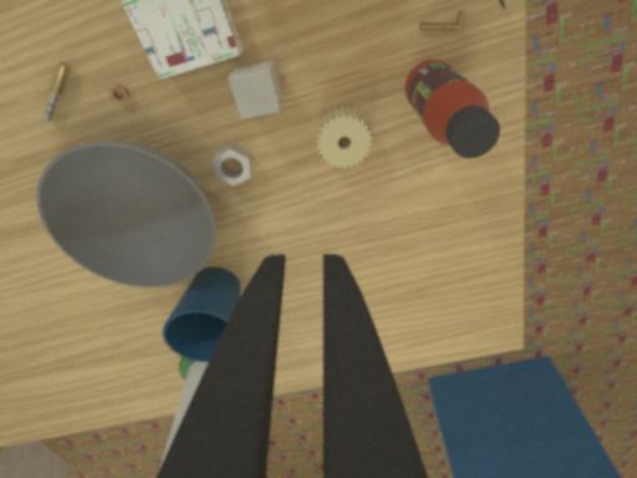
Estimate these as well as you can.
Question: How far away along the pointing direction is the nut located at column 116, row 96 from the gripper fingertips? Round it. Tell me briefly.
Answer: Approx. 9 inches.

Question: Distance of the block located at column 256, row 90 from the gripper fingertips? Round it. Tell me briefly.
Answer: Looks like 8 inches.

Question: do i go right to grab the nut located at column 116, row 96?
Answer: no

Question: Operator check: the hex key located at column 444, row 25 left or right of TCP? Tell me briefly.
Answer: Right.

Question: Please say if the gear located at column 345, row 147 is on the left or right of the tool. Tell me briefly.
Answer: Right, I think.

Question: How far away along the pointing direction is pixel column 264, row 156 from the gripper fingertips? Round it. Tell me briefly.
Answer: Still 9 inches.

Question: How far is the box located at column 183, row 32 from the end effector fingertips? Round it. Tell me briefly.
Answer: I estimate 10 inches.

Question: From the jaws, how far left or right is the bottle located at column 452, row 108? Round it. Tell me briefly.
Answer: 4 inches to the right.

